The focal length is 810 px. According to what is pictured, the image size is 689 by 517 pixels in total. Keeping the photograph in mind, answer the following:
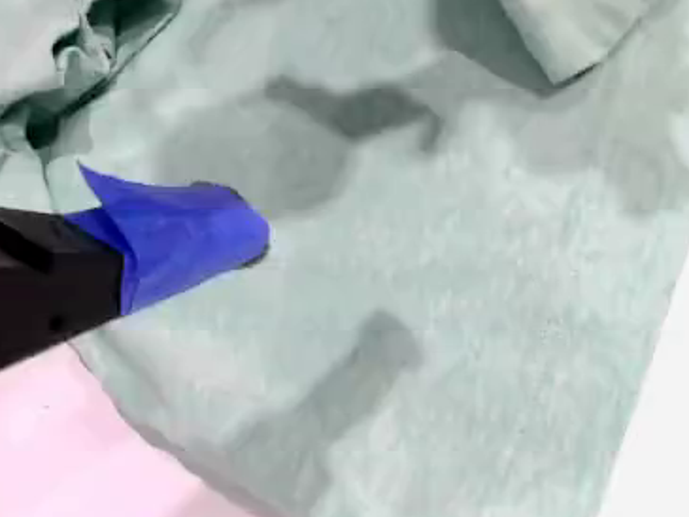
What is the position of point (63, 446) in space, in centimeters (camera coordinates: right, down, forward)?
(-6.3, 4.7, 18.4)

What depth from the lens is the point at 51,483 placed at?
0.18m

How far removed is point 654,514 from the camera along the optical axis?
14.9cm

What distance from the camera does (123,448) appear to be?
0.588ft

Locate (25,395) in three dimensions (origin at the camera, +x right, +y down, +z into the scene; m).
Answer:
(-0.075, 0.036, 0.192)

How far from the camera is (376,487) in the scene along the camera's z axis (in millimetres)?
153

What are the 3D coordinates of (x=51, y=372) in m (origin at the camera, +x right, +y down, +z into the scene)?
(-0.069, 0.030, 0.193)

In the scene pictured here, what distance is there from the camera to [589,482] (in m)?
0.15

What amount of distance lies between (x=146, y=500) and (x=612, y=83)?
139 mm

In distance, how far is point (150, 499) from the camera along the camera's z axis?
17.3cm

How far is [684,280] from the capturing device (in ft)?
0.52

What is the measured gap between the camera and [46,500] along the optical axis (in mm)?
180

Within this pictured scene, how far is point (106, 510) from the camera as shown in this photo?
17.5 cm
